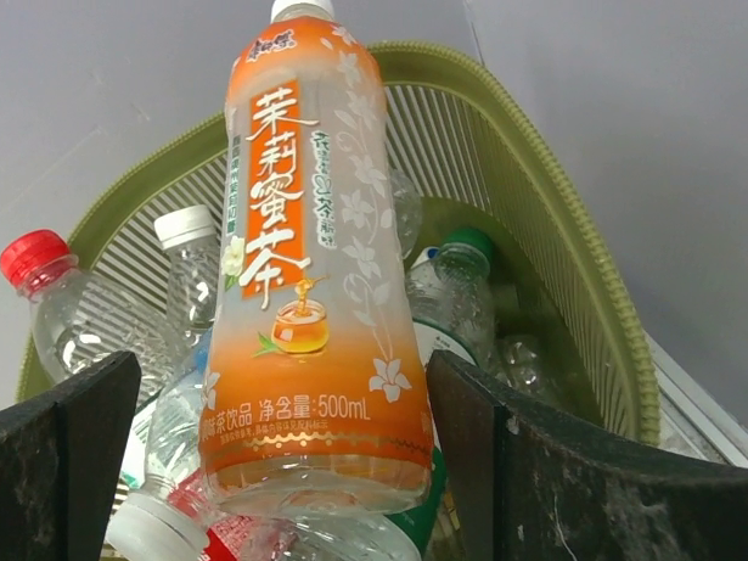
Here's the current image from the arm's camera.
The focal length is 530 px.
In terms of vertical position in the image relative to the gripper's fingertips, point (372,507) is further down.
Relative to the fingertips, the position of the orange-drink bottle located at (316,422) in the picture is lower.
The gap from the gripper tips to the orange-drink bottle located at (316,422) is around 1.5 inches.
